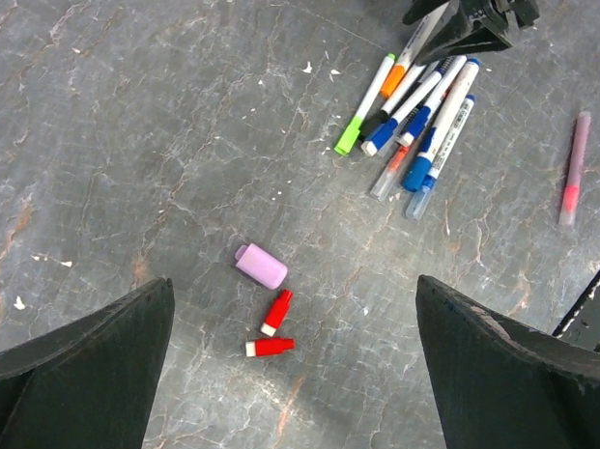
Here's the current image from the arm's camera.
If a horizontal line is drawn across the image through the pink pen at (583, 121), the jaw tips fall below it.
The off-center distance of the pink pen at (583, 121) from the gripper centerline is 29.4 cm to the right.
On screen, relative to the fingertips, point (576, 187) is higher.
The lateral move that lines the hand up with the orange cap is 9.7 cm to the right.
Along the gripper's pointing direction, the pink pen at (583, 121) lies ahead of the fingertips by 27.3 cm.
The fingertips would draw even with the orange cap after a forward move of 28.0 cm.
